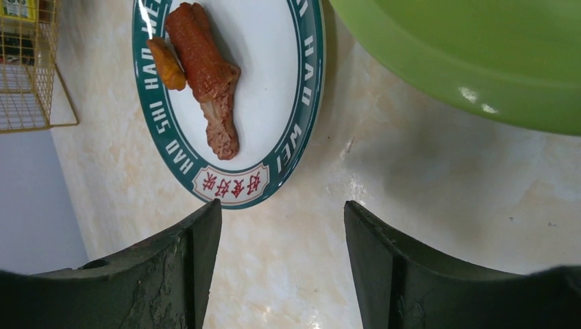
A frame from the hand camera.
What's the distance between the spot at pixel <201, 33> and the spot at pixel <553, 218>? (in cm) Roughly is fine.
approx. 21 centimeters

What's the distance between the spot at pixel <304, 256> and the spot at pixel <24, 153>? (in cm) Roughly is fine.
approx. 73 centimeters

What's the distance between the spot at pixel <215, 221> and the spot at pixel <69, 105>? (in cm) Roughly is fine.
approx. 50 centimeters

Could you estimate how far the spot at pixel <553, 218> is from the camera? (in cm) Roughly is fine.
approx. 11 centimeters

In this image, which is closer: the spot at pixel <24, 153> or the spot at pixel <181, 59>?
the spot at pixel <181, 59>

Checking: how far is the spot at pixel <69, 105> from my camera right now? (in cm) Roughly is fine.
approx. 49 centimeters

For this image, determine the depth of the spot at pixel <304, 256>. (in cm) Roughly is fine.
approx. 21 centimeters

